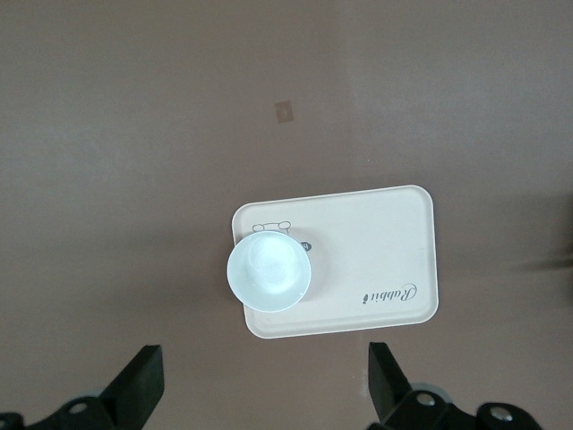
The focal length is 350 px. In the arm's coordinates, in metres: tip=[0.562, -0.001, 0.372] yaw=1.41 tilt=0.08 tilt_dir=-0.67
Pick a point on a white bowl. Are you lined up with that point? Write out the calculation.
White bowl: pixel (269, 263)
Going straight down, the gripper lands at: (292, 220)
Error right in the picture ≈ -0.034 m
Error up in the picture ≈ -0.063 m
Picture right, in the arm's axes = (cos(yaw), sin(yaw)) = (cos(1.41), sin(1.41)) = (0.160, 0.987)
Picture up, in the arm's axes = (-sin(yaw), cos(yaw)) = (-0.987, 0.160)
Move = error right * picture right + error up * picture up = -0.034 * (0.160, 0.987) + (-0.063) * (-0.987, 0.160) = (0.057, -0.044) m
Goal = tip + move = (0.562, -0.001) + (0.057, -0.044) = (0.619, -0.045) m
Distance to move = sqrt(0.057^2 + (-0.044)^2) = 0.072 m
Lined up (within 0.02 m)? 0.072 >= 0.02, so no
